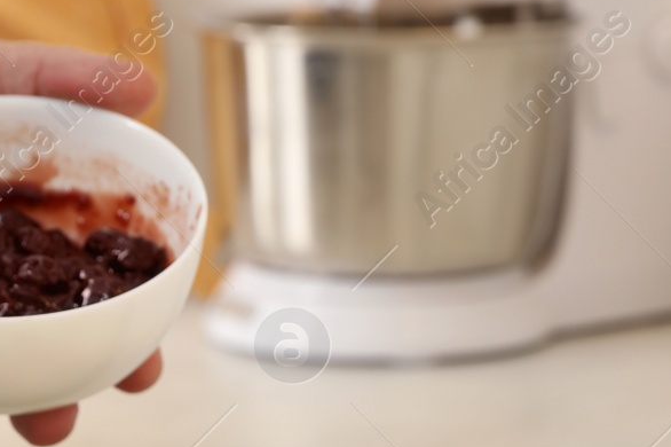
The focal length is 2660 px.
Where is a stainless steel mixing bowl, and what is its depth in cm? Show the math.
Location: (394, 138)
Edge pixels: (211, 144), (570, 130)
Span in pixels = sqrt((570 - 211)^2 + (144 - 130)^2) = 359 px
True span ≈ 17.9 cm
Depth = focal length * true span / span in pixels = 2660 * 17.9 / 359 = 132.6 cm
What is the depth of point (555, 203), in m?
1.372
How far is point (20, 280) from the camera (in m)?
0.869
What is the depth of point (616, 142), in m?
1.378
